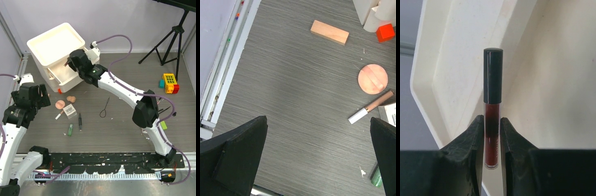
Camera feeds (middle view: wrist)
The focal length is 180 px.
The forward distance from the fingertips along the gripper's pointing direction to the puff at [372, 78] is 0.171 m.
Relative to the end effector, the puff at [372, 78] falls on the right.
